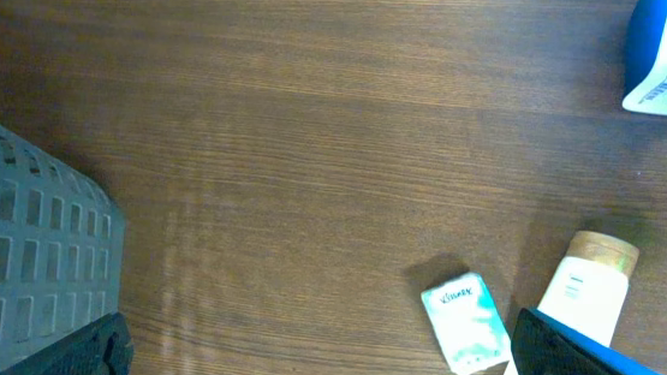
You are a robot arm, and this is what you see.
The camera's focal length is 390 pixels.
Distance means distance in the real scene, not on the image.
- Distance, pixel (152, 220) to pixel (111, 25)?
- 247 millimeters
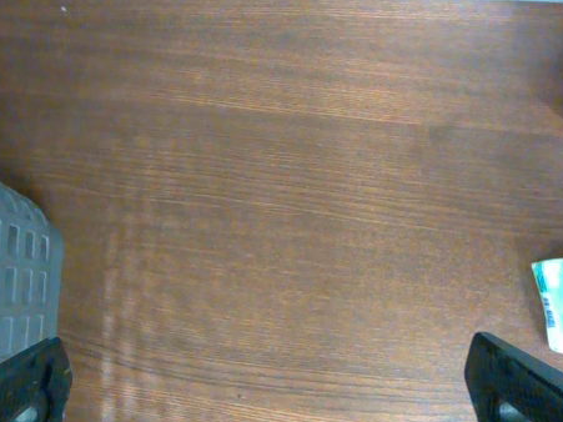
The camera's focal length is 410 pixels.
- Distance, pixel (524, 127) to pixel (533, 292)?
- 159 millimeters
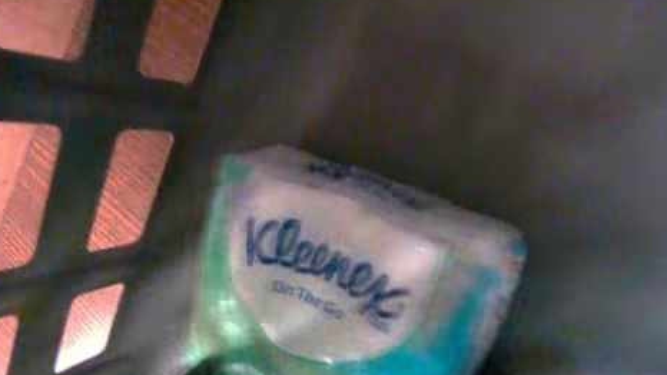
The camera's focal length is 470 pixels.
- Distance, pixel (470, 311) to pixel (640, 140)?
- 44 millimeters
